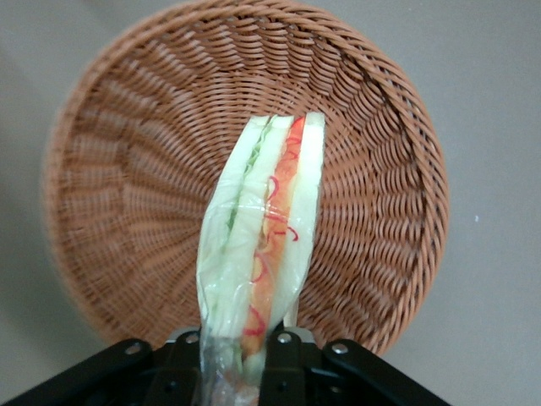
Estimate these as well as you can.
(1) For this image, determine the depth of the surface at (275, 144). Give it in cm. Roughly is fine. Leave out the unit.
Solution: 16
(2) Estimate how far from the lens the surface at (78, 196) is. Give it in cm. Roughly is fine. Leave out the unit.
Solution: 26
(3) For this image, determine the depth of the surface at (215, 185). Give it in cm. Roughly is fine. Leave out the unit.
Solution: 27
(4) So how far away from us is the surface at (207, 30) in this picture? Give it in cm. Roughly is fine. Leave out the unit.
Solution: 23
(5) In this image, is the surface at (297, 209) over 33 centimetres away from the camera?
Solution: no
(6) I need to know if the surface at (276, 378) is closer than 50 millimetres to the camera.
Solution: no
